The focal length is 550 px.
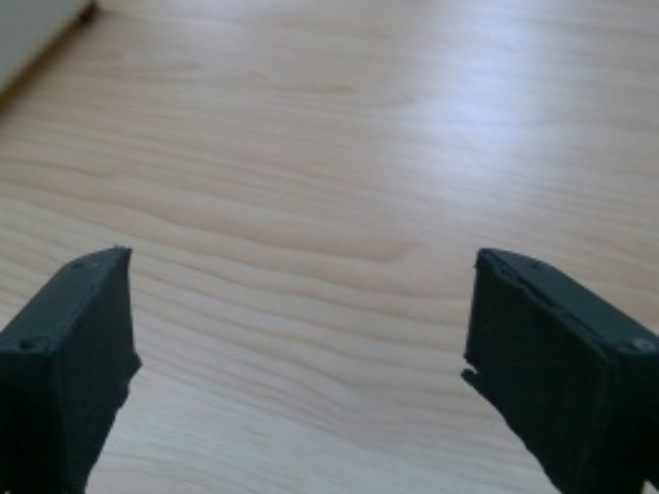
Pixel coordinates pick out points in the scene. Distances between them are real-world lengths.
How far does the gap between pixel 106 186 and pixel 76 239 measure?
32mm

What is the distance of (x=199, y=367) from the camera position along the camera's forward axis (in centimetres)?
17.8

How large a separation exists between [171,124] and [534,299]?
217mm

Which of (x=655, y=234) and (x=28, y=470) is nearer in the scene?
(x=28, y=470)

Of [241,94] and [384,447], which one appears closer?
[384,447]

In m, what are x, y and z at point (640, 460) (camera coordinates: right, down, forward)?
(0.039, 0.027, 0.075)

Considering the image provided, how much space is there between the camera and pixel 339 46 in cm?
31.2

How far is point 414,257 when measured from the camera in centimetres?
21.4

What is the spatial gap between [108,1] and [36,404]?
35.1 centimetres

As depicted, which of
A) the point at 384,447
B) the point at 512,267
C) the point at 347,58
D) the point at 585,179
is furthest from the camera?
the point at 347,58

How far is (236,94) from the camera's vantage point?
27.8 centimetres

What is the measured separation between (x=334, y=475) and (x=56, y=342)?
11.4cm

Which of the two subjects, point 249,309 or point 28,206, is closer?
point 249,309

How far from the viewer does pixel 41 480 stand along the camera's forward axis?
0.218 feet

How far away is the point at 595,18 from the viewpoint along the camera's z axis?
1.111ft

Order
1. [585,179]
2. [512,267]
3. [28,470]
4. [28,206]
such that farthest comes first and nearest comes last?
1. [585,179]
2. [28,206]
3. [512,267]
4. [28,470]

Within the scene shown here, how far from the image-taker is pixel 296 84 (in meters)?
0.29

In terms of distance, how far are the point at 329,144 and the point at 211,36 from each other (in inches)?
4.72

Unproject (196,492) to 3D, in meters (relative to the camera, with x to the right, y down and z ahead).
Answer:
(-0.038, 0.071, 0.153)

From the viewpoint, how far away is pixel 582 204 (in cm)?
23.8

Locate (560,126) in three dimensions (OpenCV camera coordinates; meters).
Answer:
(0.107, -0.056, 0.271)

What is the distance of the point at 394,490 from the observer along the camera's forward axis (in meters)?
0.16

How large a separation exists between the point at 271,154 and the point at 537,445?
0.617 feet
